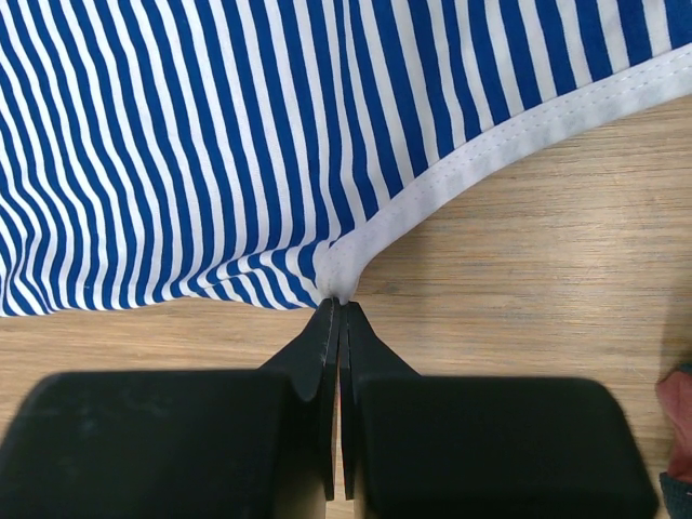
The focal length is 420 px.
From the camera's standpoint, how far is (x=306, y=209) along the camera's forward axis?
15.3 cm

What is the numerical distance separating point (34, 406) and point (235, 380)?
0.61 inches

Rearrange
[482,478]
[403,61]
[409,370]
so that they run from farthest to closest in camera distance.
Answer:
[403,61] → [409,370] → [482,478]

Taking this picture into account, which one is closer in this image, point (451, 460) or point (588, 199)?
point (451, 460)

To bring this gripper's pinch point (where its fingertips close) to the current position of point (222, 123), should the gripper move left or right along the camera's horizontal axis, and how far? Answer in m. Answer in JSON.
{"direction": "left", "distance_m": 0.041}

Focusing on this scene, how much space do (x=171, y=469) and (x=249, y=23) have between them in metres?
0.14

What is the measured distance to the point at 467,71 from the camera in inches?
4.86

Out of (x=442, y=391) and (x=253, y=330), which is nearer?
(x=442, y=391)

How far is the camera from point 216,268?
0.17 metres

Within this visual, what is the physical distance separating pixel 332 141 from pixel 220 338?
0.10 metres

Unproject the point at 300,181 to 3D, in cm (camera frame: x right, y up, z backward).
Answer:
(-1.7, 2.8, -15.0)

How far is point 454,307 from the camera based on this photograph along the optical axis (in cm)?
15.5

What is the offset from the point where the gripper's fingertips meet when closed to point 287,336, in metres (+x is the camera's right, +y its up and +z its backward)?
(-0.023, -0.015, -0.028)

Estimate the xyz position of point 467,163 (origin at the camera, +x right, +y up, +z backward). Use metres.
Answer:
(0.037, 0.030, -0.132)

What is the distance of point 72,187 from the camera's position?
173 mm

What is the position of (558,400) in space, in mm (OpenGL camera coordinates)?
(17, -11, -33)

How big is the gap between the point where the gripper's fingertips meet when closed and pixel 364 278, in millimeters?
18

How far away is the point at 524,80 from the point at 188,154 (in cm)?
11.6

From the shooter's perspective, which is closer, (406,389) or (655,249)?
(406,389)

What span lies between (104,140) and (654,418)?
0.23 meters

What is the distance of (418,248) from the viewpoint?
151mm

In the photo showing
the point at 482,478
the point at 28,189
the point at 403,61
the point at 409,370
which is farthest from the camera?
the point at 28,189

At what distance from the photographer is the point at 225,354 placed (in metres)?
0.19

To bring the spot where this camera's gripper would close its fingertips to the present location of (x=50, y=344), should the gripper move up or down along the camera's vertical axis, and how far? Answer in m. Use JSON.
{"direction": "down", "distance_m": 0.026}

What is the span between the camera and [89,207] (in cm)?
17.5

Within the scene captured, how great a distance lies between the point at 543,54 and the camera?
11.7 centimetres

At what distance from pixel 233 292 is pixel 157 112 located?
0.239ft
